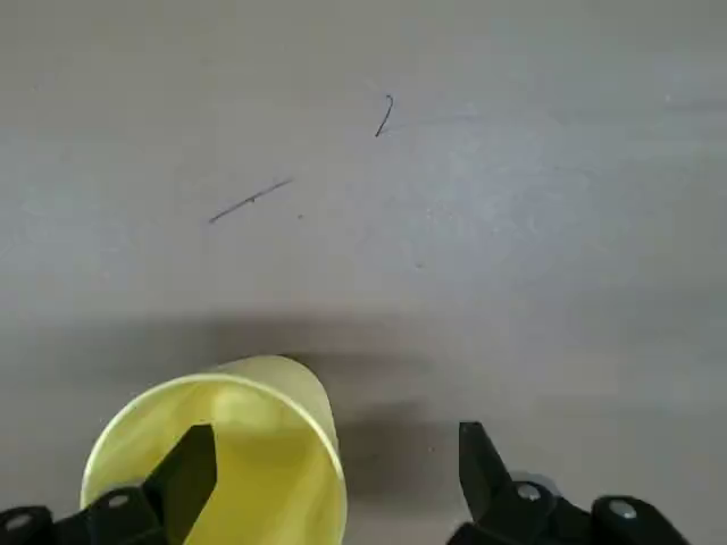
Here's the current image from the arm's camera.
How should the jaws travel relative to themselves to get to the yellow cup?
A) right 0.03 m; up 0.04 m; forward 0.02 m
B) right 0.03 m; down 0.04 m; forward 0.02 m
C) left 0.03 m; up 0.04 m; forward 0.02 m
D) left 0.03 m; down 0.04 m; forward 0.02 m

D) left 0.03 m; down 0.04 m; forward 0.02 m

